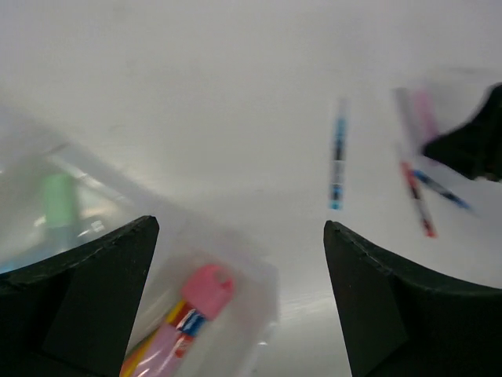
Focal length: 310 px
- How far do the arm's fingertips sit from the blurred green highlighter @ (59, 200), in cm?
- 20.9 cm.
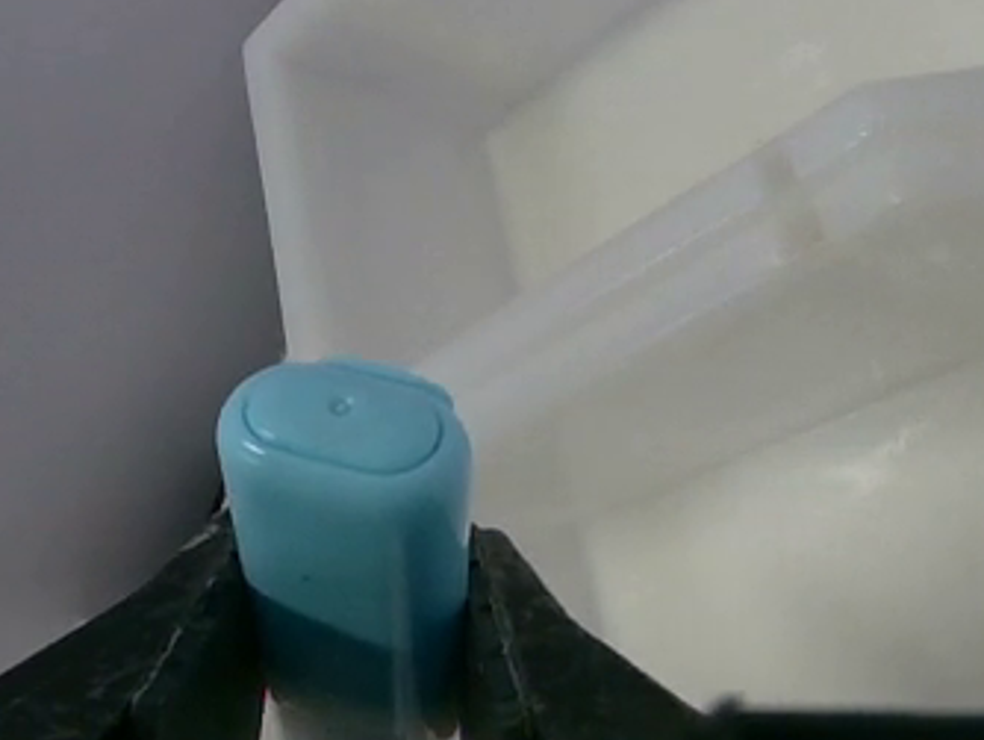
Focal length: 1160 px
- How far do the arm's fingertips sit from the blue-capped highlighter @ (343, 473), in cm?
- 4.2 cm.
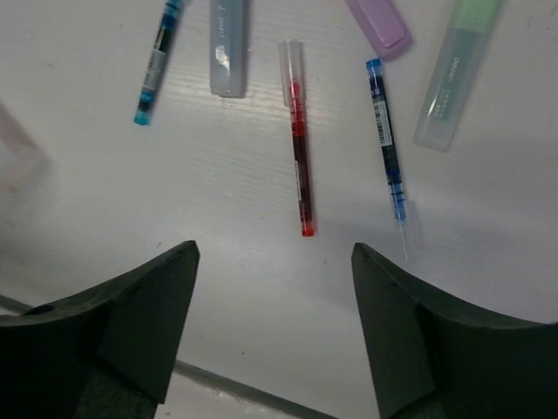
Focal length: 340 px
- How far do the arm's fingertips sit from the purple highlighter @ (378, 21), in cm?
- 16.4 cm.
